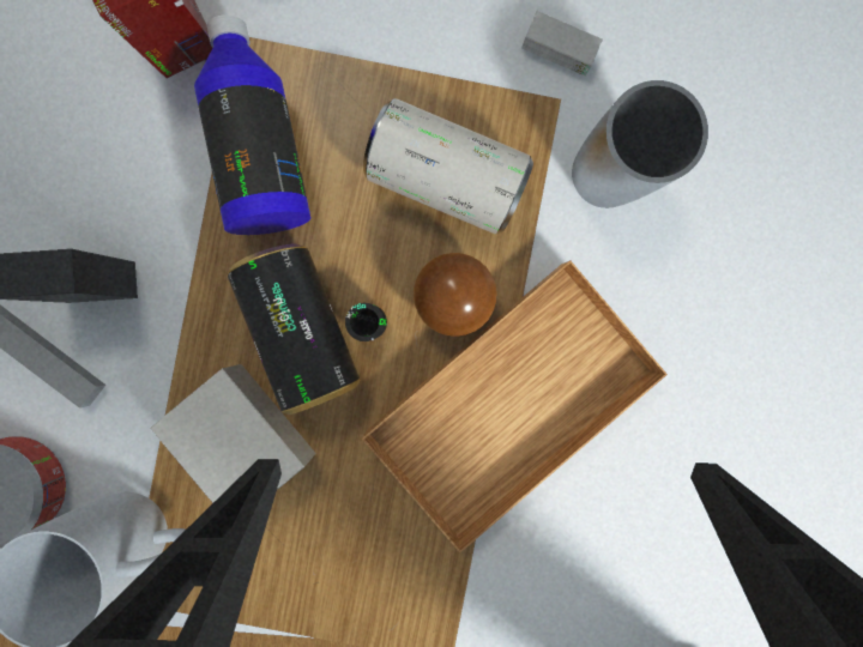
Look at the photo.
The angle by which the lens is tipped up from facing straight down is 1°.
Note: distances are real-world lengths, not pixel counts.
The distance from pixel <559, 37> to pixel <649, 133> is 4 inches.
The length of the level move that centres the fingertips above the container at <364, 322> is 3 inches.
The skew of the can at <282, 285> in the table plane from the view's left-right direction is 68°.
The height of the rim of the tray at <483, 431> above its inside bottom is 1 inch.
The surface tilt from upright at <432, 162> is 73°.
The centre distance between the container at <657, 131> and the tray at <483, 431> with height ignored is 9 inches.
